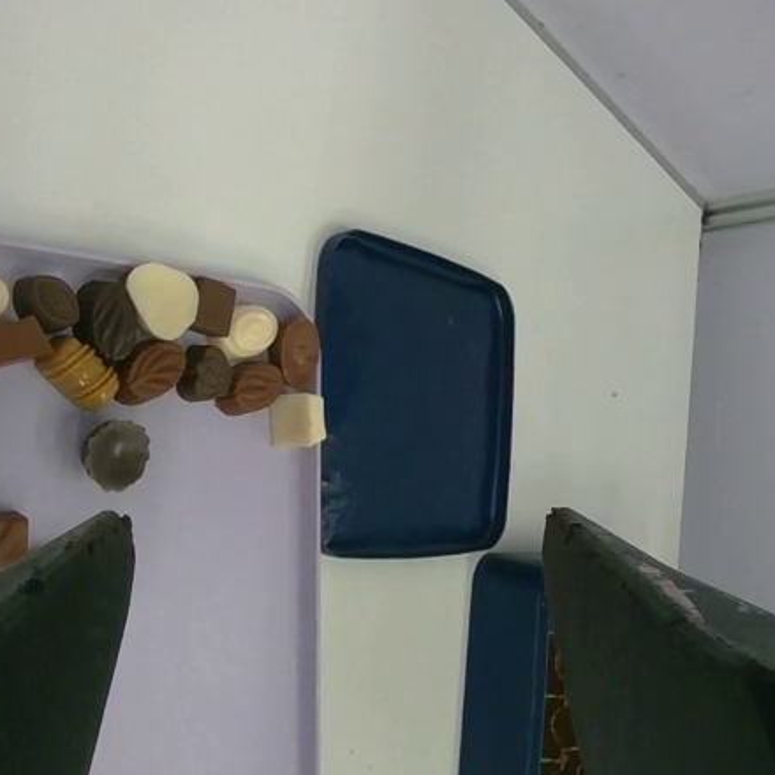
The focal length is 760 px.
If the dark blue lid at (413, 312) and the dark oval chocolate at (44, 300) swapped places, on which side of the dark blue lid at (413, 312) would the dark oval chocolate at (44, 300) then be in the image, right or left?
Right
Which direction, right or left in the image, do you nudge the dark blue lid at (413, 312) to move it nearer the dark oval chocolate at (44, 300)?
Left
